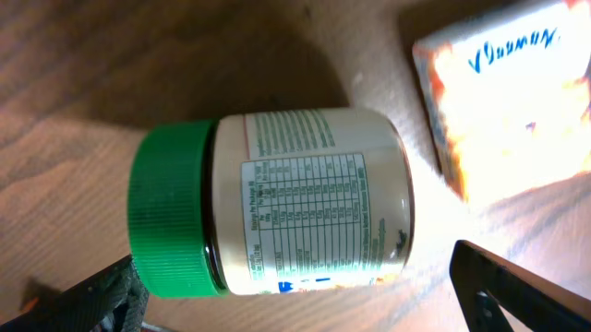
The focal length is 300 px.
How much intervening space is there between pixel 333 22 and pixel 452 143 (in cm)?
7.0

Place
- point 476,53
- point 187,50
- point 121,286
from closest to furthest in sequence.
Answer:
1. point 121,286
2. point 476,53
3. point 187,50

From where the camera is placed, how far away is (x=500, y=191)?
0.415 ft

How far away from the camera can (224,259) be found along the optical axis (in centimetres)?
8.8

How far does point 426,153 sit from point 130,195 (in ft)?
0.430

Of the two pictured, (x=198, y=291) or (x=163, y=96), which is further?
(x=163, y=96)

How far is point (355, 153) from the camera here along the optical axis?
0.302 ft

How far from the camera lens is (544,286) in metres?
0.067

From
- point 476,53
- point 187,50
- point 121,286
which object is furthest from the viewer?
point 187,50

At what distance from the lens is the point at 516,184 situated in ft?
0.408

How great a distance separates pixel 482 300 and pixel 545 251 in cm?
14.1

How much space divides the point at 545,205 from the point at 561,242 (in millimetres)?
32

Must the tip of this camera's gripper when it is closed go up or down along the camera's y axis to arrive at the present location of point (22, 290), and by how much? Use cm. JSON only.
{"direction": "down", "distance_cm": 4.0}

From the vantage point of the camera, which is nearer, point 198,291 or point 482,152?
point 198,291

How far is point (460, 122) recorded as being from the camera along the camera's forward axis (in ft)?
0.378

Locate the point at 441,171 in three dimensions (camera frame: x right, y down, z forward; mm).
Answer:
(77, 4, 154)

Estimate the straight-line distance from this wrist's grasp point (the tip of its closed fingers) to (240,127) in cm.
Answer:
5.1

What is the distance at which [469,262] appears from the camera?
0.084 m

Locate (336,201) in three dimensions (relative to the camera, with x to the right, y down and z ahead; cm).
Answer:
(1.3, 1.1, 8.8)

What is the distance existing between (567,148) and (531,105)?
2.5cm

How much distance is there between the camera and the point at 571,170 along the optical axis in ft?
0.394

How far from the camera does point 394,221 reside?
88 millimetres

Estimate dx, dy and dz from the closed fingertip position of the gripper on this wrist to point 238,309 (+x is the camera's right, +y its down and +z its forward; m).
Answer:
(-0.034, 0.056, 0.093)

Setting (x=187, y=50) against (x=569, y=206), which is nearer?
(x=187, y=50)

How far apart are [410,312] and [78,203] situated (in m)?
0.207

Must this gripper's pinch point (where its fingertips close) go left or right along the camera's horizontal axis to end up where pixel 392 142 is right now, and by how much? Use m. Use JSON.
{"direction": "right", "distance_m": 0.032}

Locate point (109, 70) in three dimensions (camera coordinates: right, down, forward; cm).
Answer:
(-7.9, -4.1, 12.9)
